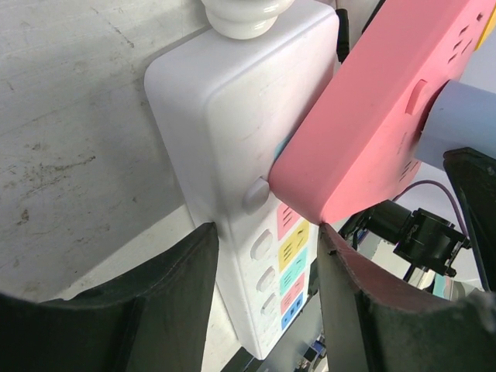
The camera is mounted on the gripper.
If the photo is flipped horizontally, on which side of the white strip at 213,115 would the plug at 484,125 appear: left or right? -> Left.
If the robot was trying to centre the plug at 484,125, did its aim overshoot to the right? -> No.
